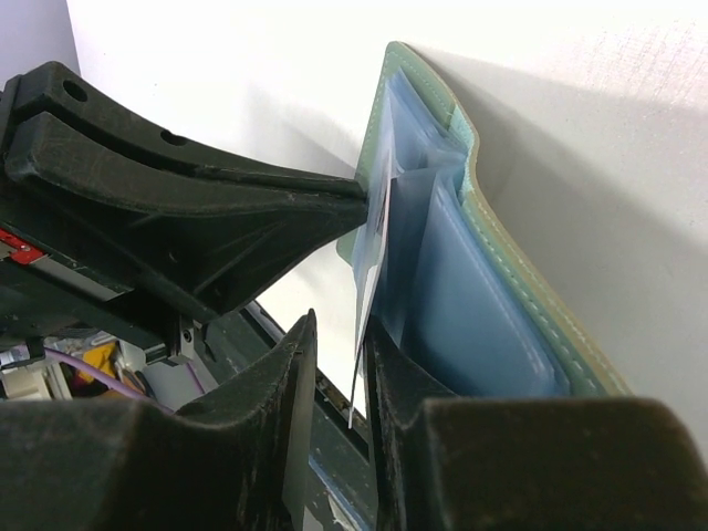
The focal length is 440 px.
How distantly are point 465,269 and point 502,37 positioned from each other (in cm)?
7.9

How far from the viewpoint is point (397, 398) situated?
7.8 centimetres

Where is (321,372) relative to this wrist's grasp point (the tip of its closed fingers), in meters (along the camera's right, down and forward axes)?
(-0.018, 0.052, 0.148)

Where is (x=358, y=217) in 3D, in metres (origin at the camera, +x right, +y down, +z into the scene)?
(0.001, -0.022, 0.186)

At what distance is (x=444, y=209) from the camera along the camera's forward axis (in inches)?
4.24

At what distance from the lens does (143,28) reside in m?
0.335

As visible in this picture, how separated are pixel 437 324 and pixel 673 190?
7.0 cm

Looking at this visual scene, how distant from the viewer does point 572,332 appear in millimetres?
85

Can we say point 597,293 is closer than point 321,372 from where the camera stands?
Yes

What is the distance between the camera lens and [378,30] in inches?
6.54

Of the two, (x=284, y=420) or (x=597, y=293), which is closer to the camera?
(x=284, y=420)

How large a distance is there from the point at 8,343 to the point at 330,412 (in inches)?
7.52

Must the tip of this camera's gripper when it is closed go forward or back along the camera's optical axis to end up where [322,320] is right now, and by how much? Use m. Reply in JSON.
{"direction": "forward", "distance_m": 0.111}

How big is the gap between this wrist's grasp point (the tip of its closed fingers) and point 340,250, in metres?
0.080

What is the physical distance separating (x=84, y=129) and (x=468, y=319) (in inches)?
5.08

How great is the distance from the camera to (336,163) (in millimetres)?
208

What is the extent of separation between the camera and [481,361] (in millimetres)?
99

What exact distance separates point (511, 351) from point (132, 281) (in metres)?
0.122

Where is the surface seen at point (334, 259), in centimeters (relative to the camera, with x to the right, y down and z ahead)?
(-1.2, -0.5, 23.2)

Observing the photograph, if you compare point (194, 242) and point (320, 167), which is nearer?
point (194, 242)

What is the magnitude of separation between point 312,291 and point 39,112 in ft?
0.523

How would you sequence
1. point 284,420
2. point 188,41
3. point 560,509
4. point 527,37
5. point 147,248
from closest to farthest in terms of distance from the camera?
point 560,509 < point 284,420 < point 527,37 < point 147,248 < point 188,41

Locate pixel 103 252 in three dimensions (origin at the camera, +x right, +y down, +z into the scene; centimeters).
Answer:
(-8.1, -0.5, 13.7)

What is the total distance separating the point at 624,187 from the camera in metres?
0.119

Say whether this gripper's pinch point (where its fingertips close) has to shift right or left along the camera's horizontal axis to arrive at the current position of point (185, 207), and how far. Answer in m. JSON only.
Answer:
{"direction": "left", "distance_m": 0.050}

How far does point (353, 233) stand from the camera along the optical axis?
21.0cm

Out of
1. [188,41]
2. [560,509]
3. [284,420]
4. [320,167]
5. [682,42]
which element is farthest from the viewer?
[188,41]
